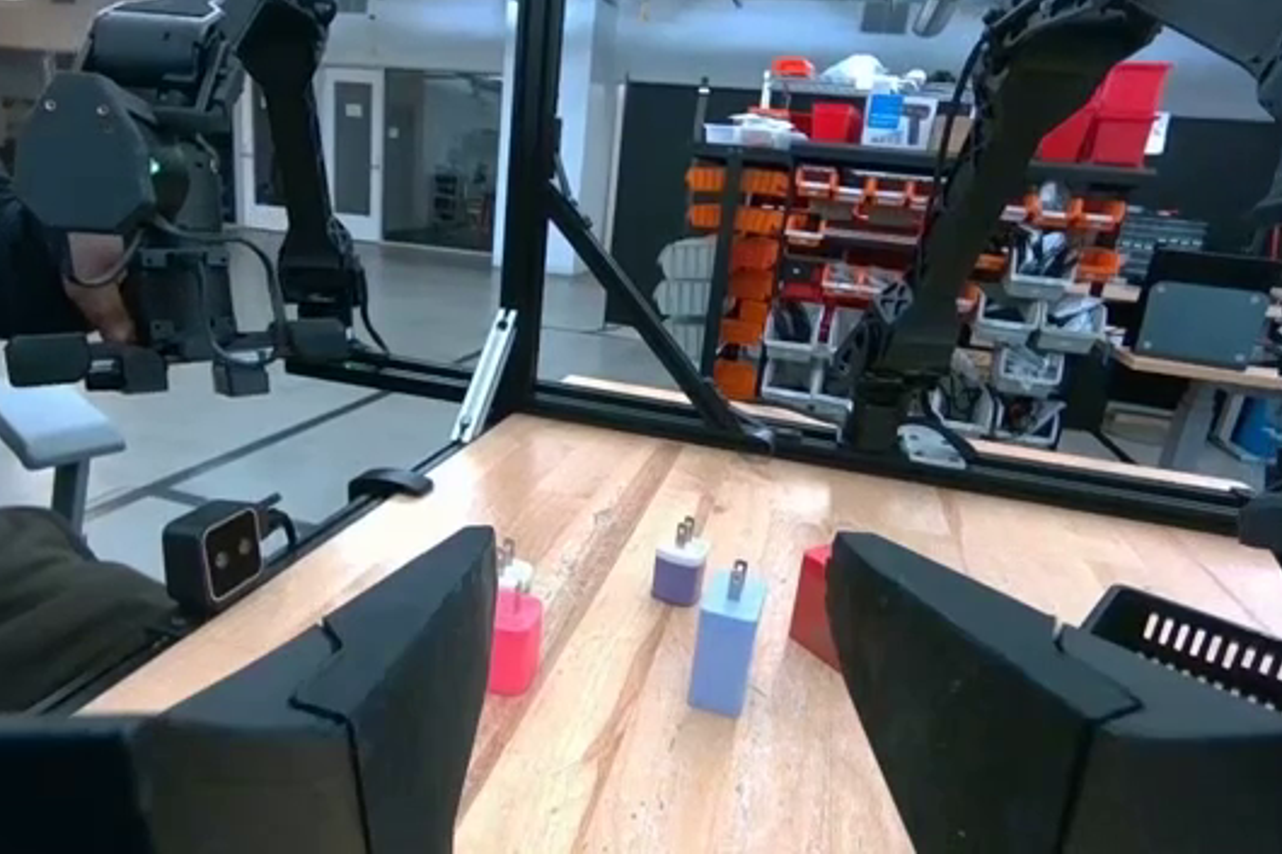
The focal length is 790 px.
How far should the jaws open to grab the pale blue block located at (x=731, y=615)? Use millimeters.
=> 27 mm
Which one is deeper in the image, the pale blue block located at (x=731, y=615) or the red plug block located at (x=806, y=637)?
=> the red plug block
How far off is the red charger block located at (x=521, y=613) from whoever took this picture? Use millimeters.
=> 390 mm
